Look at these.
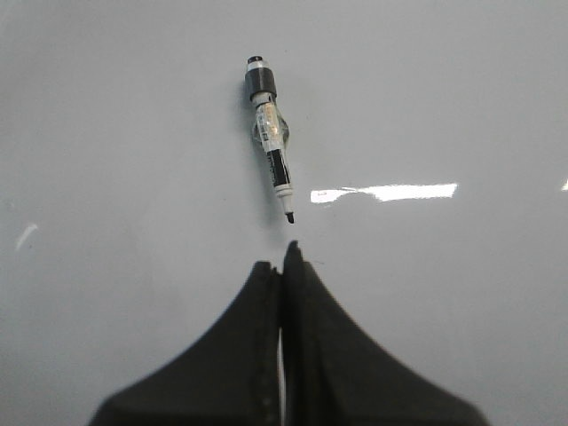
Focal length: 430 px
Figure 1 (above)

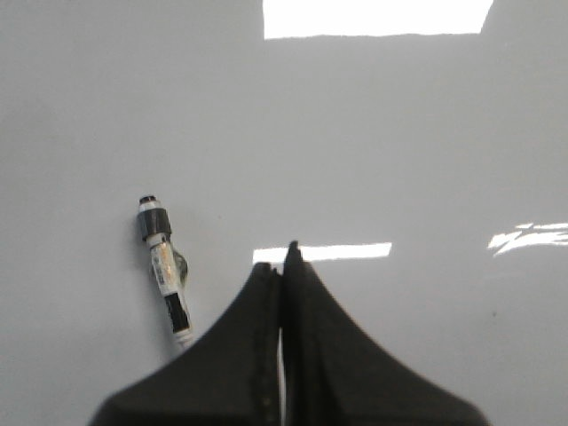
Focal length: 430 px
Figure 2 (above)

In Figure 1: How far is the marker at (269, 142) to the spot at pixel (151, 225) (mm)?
119 mm

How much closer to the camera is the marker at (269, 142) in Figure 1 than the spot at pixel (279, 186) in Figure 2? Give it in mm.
56 mm

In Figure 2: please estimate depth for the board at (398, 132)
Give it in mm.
420 mm

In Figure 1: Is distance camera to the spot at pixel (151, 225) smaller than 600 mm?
Yes

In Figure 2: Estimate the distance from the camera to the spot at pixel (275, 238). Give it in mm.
386 mm

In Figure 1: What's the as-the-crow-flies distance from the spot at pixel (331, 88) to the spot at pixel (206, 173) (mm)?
129 mm

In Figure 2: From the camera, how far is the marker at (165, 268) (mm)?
346 mm

